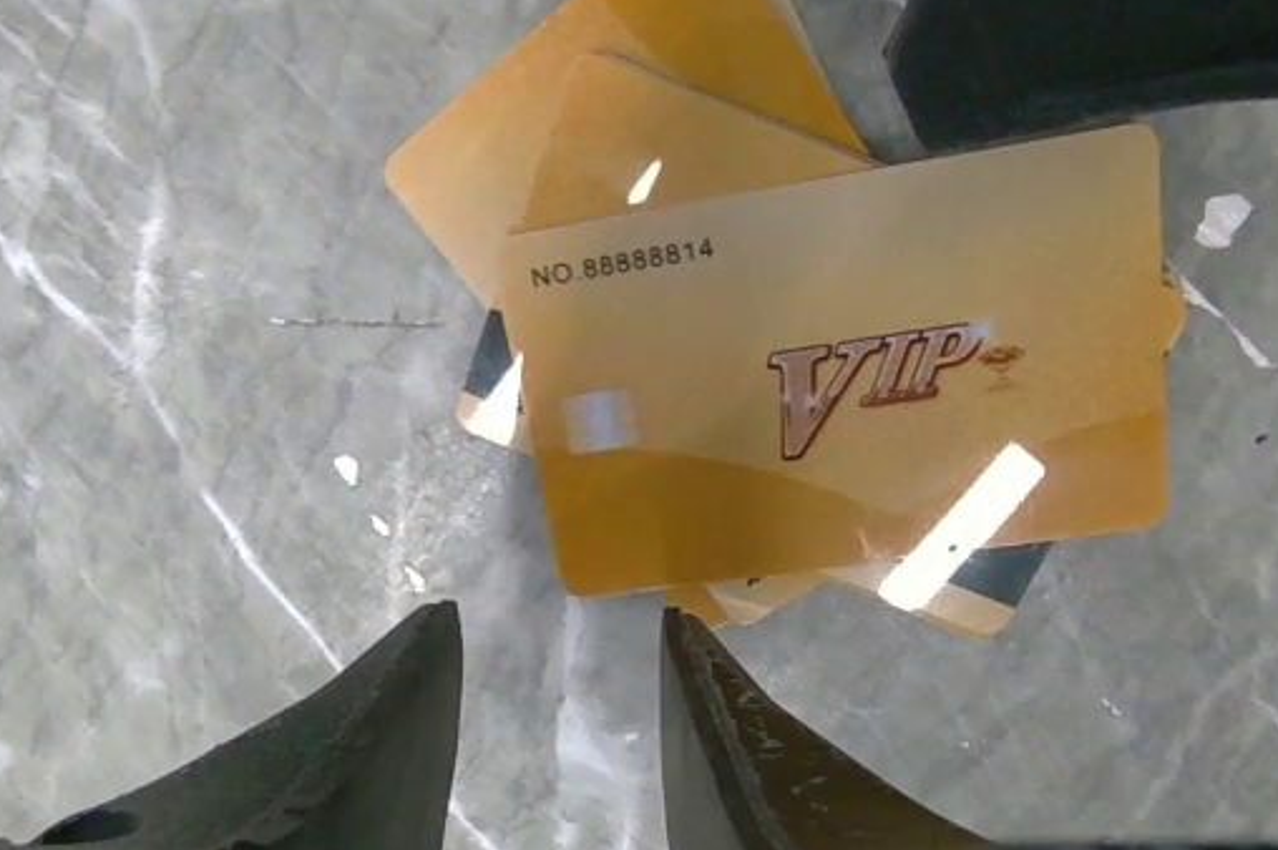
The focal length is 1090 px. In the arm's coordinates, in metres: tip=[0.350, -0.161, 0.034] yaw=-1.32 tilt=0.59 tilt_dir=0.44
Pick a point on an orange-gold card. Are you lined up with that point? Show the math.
Orange-gold card: at (803, 345)
Spot straight below the gripper: (576, 590)
Gap right in the image: about 0.031 m
Gap up in the image: about 0.037 m
Image right, in the arm's axes = (cos(yaw), sin(yaw)) = (cos(-1.32), sin(-1.32)) = (0.248, -0.969)
Image up, in the arm's axes = (-sin(yaw), cos(yaw)) = (0.969, 0.248)
Move = gap right * image right + gap up * image up = 0.031 * (0.248, -0.969) + 0.037 * (0.969, 0.248) = (0.044, -0.021) m
Target = tip + move = (0.350, -0.161) + (0.044, -0.021) = (0.394, -0.182) m
Length of the move = sqrt(0.044^2 + (-0.021)^2) = 0.049 m
Lined up (within 0.02 m)? 0.049 >= 0.02, so no
